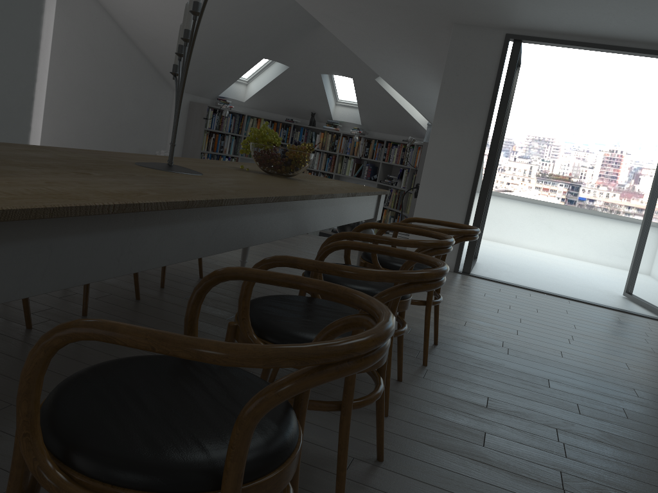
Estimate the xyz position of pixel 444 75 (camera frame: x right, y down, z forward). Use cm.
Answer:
(117, -155, 574)

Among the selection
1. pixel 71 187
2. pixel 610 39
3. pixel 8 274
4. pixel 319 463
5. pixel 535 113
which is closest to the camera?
pixel 8 274

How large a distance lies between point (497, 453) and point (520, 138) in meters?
21.1

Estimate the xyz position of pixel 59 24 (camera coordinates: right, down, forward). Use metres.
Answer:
(-3.23, -2.47, 6.83)

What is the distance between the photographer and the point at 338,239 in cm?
219

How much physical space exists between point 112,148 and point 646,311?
703 cm

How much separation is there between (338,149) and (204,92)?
8.55ft

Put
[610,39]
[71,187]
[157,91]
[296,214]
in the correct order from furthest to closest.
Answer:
[157,91]
[610,39]
[296,214]
[71,187]

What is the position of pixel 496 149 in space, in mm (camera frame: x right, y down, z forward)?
(1664, -798, 5664)

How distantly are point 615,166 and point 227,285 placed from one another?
1955 centimetres

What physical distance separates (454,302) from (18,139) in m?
5.73

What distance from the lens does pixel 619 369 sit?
3504mm

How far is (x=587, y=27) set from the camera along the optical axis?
519 centimetres

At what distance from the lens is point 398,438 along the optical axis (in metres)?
2.10

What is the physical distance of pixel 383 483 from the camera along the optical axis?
1792mm

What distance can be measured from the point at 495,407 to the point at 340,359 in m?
1.99

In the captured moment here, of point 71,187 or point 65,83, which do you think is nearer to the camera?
point 71,187

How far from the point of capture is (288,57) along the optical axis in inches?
366

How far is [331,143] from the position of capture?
35.0 ft

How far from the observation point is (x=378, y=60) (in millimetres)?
6693

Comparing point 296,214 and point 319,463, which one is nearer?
point 319,463

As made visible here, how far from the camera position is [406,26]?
5960 millimetres

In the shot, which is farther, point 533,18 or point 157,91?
point 157,91
